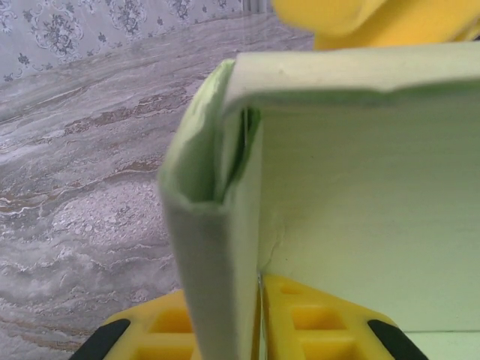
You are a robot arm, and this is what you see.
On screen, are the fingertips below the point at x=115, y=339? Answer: No.
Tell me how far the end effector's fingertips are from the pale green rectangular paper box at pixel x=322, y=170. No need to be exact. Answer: About 0.05 m from the pale green rectangular paper box at pixel x=322, y=170.
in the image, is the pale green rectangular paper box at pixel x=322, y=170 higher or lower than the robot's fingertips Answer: In the image, the pale green rectangular paper box at pixel x=322, y=170 appears higher than the robot's fingertips.
